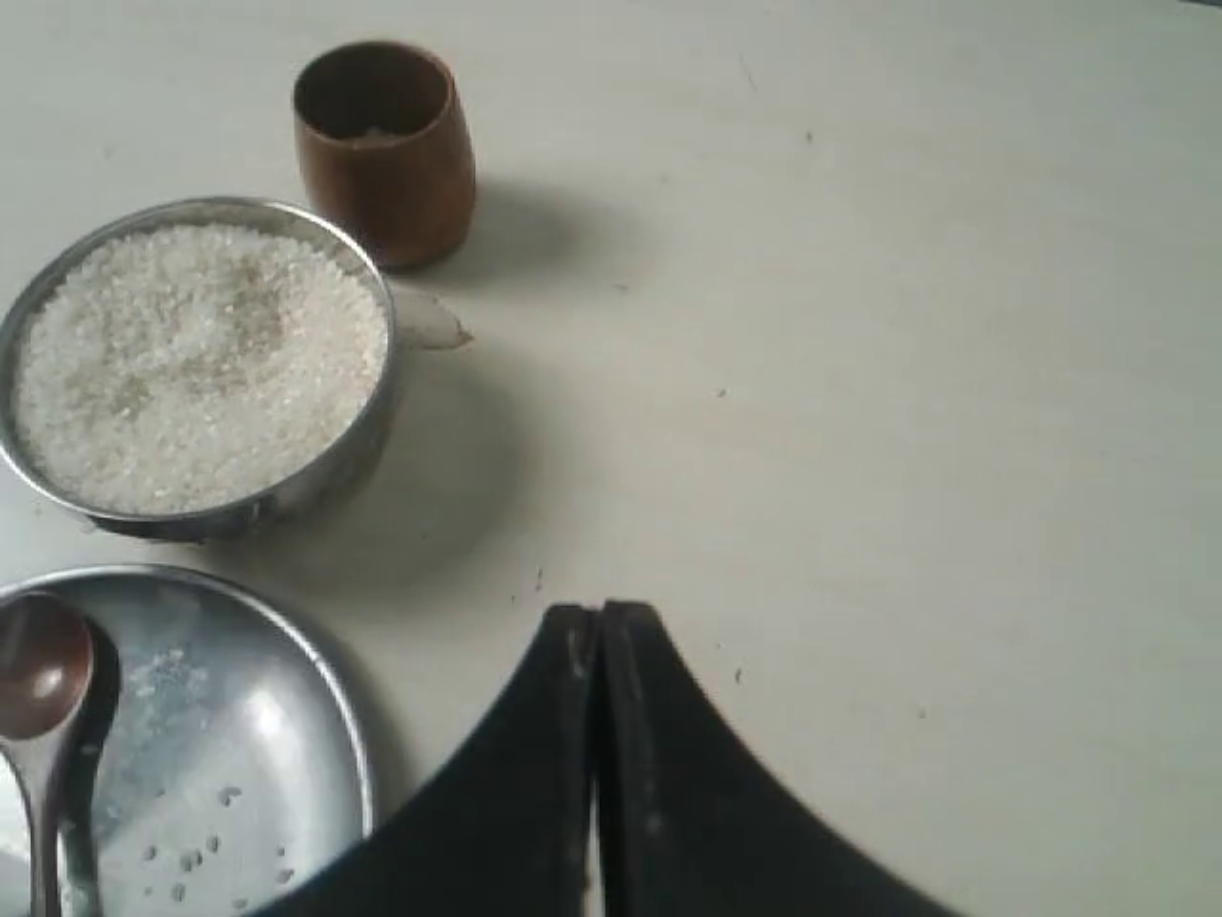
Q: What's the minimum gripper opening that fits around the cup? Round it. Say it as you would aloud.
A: Three inches.
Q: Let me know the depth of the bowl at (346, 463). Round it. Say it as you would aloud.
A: Thirteen inches.
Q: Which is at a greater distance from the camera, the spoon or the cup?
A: The cup.
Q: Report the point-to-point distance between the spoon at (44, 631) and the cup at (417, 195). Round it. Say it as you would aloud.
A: Eight inches.
